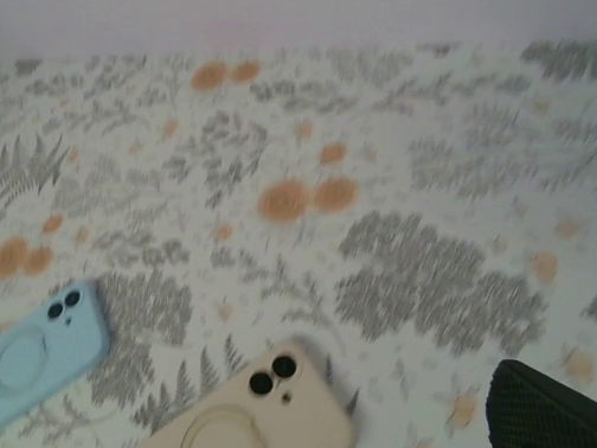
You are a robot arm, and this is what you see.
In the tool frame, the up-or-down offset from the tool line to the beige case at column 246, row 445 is 181 millimetres down.
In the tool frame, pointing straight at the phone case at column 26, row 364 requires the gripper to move down.
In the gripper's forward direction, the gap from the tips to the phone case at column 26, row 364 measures 236 millimetres.
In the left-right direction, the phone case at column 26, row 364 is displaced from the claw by 169 millimetres left.
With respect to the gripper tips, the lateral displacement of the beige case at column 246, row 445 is 5 millimetres right.
